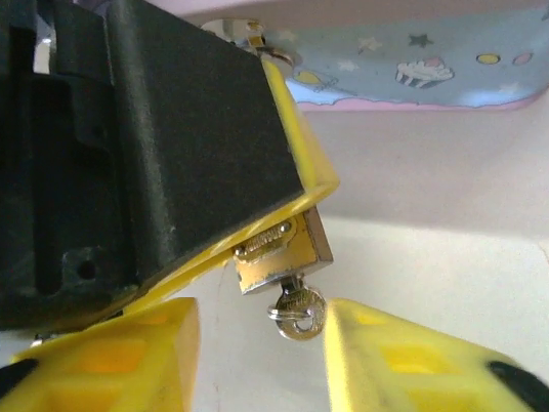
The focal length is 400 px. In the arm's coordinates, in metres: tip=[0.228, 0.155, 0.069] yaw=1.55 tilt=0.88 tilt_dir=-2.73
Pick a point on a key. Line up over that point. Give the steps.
Key: at (297, 316)
Where the gripper would land: (292, 316)
Error right in the image ≈ 0.001 m
Error up in the image ≈ 0.000 m
Image right, in the arm's axes = (cos(yaw), sin(yaw)) = (cos(1.55), sin(1.55)) = (0.021, 1.000)
Image up, in the arm's axes = (-sin(yaw), cos(yaw)) = (-1.000, 0.021)
Move = error right * image right + error up * image up = 0.001 * (0.021, 1.000) + 0.000 * (-1.000, 0.021) = (0.000, 0.001) m
Target = tip + move = (0.228, 0.155) + (0.000, 0.001) = (0.228, 0.156) m
Length of the move = sqrt(0.000^2 + 0.001^2) = 0.001 m
Lined up already (within 0.02 m)? 0.001 < 0.02, so yes
